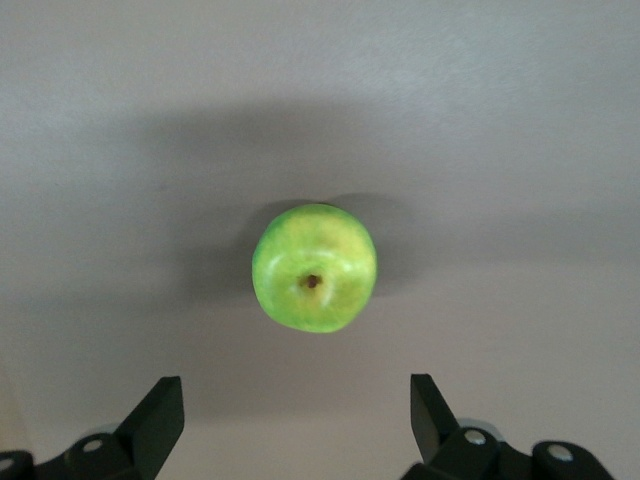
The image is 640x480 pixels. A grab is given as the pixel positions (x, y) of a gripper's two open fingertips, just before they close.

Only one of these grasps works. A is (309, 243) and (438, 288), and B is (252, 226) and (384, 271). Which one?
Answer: B

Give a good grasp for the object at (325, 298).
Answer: [[246, 248], [382, 275]]

